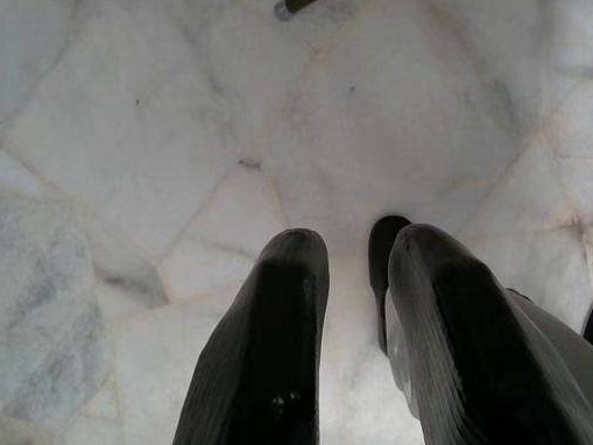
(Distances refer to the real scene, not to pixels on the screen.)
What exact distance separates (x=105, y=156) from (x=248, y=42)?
0.882ft

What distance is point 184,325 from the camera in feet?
2.286

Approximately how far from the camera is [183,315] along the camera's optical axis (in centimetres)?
69.7

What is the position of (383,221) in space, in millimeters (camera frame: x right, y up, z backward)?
(122, 1, -658)

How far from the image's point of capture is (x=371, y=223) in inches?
26.07

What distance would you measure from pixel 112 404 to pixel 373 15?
674 millimetres

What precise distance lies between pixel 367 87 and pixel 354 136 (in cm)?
7.2

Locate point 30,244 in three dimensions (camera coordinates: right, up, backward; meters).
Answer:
(-0.394, -0.032, -0.728)

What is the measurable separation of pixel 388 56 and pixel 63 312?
601 mm

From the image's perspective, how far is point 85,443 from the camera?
0.714 meters

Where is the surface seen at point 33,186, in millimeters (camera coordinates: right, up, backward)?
(-392, 53, -728)

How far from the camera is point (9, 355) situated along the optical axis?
2.393ft

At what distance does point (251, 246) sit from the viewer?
68.4 centimetres

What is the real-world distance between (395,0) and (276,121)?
0.241 meters

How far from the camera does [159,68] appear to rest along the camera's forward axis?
2.308ft

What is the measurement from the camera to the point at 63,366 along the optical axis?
2.359ft

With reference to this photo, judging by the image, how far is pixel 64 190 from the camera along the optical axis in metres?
0.722

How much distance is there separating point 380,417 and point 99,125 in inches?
22.95
